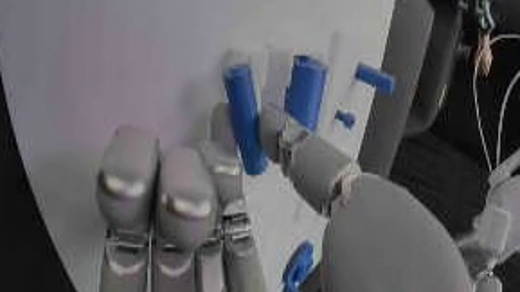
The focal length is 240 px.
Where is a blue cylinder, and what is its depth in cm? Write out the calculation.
Pixel: (304, 92)
Edges: (286, 89), (323, 95)
Apparent span = √((323 − 286)² + (95 − 89)²) = 37 px
Actual span ≈ 2.5 cm
Depth = focal length × actual span / apparent span = 240 × 2.5 / 37 = 16.2 cm
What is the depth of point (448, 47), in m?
1.048
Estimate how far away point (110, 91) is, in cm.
8.8
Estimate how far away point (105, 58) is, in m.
0.081
